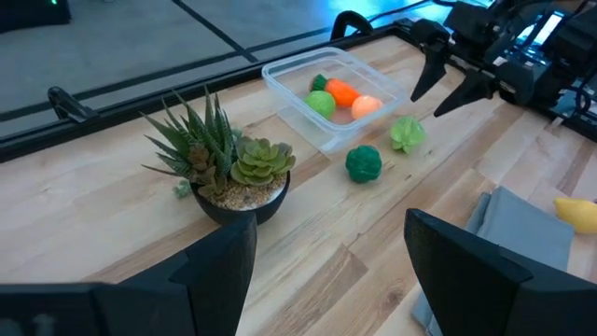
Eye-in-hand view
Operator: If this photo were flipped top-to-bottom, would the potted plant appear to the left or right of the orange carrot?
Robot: Left.
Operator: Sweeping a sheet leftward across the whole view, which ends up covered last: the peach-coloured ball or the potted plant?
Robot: The potted plant.
